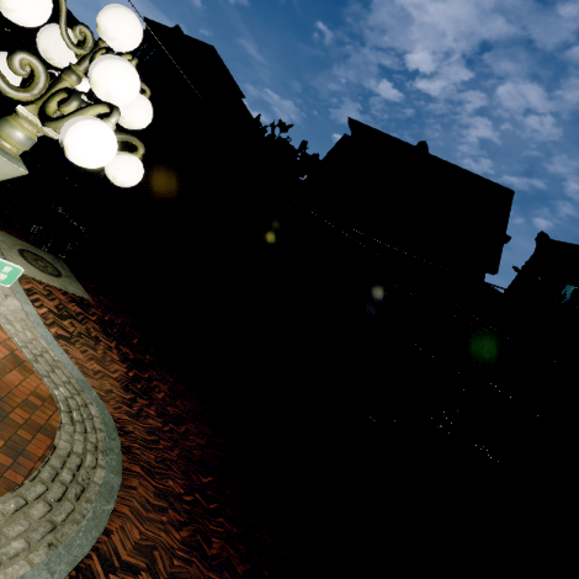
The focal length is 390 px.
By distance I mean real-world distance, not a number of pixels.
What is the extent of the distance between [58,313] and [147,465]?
3935 mm

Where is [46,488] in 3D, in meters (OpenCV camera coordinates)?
(-2.50, 2.03, 4.48)

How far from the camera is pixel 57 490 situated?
14.9 feet

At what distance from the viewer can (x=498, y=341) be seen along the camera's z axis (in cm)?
1475

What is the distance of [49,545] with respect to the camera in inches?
157

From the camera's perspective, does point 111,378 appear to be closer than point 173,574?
No

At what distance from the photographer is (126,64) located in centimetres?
204

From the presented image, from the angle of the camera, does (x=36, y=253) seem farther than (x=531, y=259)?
No

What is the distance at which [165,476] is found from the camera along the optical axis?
6.28 m

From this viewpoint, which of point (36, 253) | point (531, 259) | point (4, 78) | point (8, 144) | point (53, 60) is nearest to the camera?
point (4, 78)

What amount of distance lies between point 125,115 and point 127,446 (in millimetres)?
5188

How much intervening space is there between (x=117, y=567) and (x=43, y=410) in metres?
2.23

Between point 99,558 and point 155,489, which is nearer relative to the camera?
point 99,558

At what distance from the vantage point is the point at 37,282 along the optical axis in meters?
8.90

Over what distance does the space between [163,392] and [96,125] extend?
7.55 metres

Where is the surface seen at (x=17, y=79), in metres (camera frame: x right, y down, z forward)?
(-1.73, -1.37, 2.57)

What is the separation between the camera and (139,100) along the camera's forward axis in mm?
2550

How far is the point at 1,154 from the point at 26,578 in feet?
11.2

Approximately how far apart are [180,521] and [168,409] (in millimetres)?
2783

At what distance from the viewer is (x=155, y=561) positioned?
479 centimetres

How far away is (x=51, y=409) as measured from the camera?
5.65 m

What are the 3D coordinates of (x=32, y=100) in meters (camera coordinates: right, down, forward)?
(-1.47, -1.11, 2.32)

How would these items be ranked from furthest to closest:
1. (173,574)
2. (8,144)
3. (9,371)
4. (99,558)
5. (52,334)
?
(52,334) > (9,371) > (173,574) > (99,558) > (8,144)
